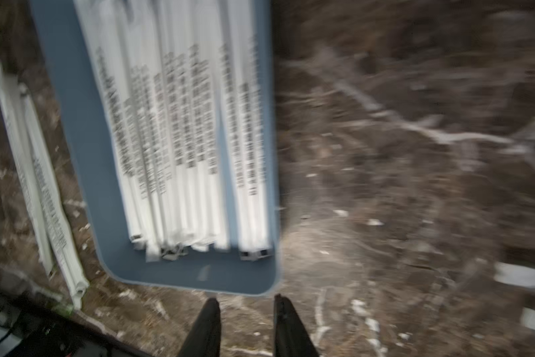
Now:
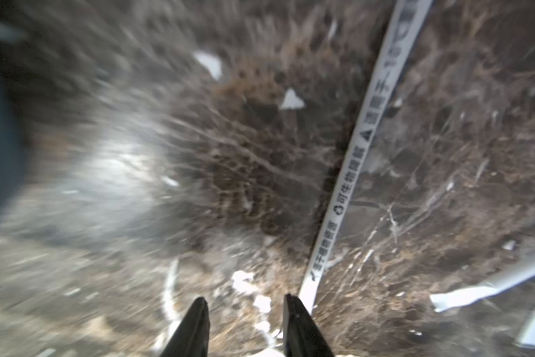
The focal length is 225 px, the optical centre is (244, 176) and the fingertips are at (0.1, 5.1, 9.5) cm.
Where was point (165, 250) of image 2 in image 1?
[319, 283]
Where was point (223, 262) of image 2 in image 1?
[347, 293]
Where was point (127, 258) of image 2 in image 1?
[302, 285]
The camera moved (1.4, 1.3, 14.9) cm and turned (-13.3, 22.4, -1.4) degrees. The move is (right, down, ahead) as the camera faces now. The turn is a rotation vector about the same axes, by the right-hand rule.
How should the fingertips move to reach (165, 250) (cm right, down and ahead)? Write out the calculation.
In image 1: (319, 283)
Lens distortion: small
Without the rotation = (319, 283) rotated by (13.3, -22.4, 1.4) degrees = (224, 221)
Shift in x = 224 - 165 = 59 px
Pixels from centre = 224 - 244 = -20 px
Depth = (focal length * move right - pixels from centre * move ahead) / shift = (225 * 1.4 - (-20) * 14.9) / 59 = (315 - (-298)) / 59 = 613 / 59 = 10.4 cm
Right of the camera ~ -3.6 cm
Down from the camera ~ 3.2 cm
Offset = (right, down, depth) - fingertips = (-3.6, 3.2, 10.4) - (0.1, 5.1, 9.5) = (-3.7, -1.9, 0.9) cm
Between the fingers? no
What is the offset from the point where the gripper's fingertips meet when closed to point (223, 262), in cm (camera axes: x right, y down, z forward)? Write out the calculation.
In image 1: (347, 293)
Lens distortion: small, but non-square pixels can throw off triangulation
Depth ~ 10.6 cm
Right of the camera ~ -1.0 cm
Down from the camera ~ 3.8 cm
Offset = (right, down, depth) - fingertips = (-1.0, 3.8, 10.6) - (0.1, 5.1, 9.5) = (-1.1, -1.3, 1.1) cm
Between the fingers? no
